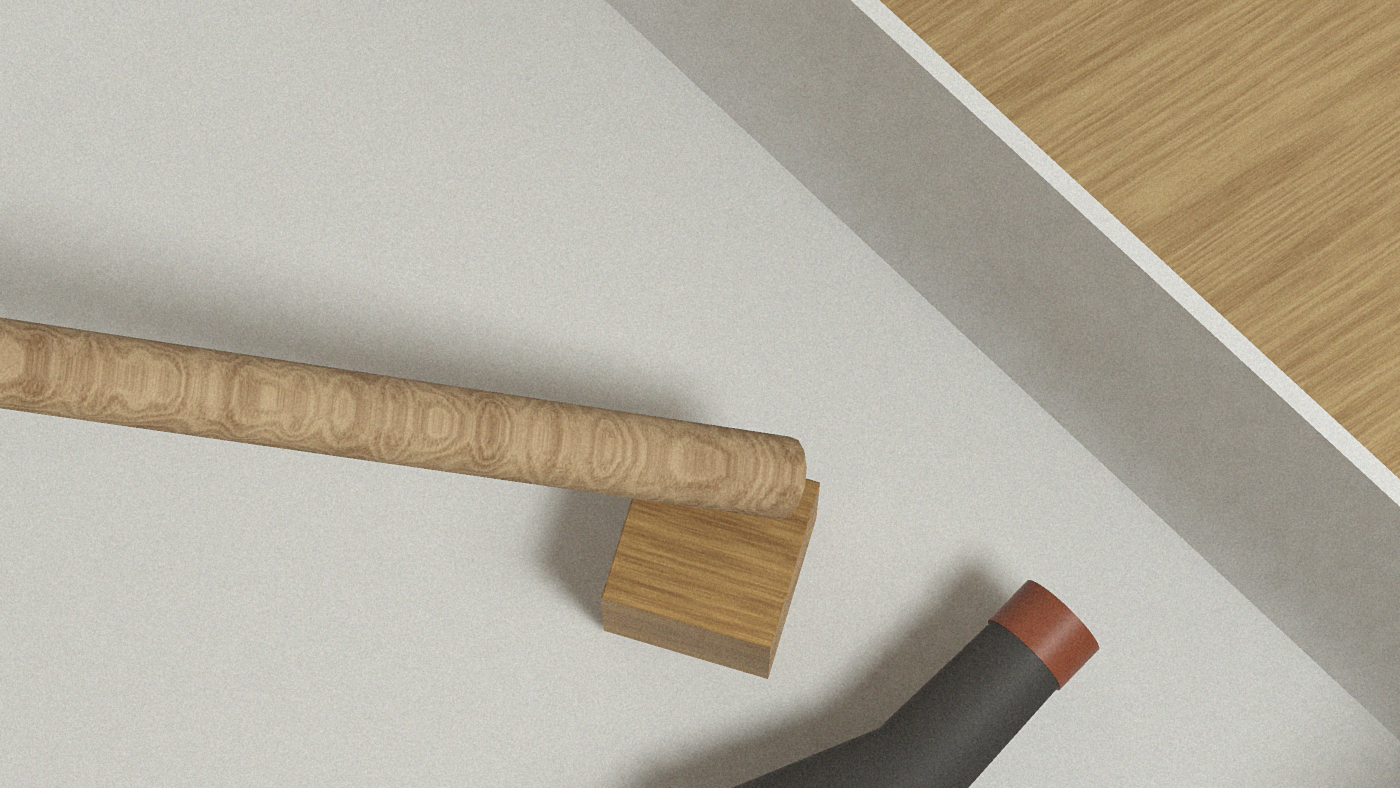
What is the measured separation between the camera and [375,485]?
1611mm

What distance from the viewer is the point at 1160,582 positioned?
160.4 cm

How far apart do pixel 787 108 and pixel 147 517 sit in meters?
0.237

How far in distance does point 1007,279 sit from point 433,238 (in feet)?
0.667

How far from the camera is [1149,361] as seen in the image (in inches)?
57.95

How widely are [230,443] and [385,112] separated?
0.384ft

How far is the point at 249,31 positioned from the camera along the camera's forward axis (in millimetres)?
1645

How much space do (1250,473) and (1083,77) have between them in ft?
0.679

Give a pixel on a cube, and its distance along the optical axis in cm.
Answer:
(708, 580), 155.0 cm

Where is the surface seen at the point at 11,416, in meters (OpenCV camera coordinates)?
(-0.214, 0.007, 1.616)

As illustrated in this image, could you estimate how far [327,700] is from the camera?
5.233 feet

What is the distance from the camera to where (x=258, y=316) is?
5.325 ft

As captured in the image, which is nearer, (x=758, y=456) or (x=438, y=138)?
(x=758, y=456)

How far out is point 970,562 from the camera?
1.605 metres

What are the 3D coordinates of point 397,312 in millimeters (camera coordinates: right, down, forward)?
(-95, -25, 1623)

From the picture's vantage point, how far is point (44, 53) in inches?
64.68

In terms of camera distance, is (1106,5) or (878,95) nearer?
(878,95)
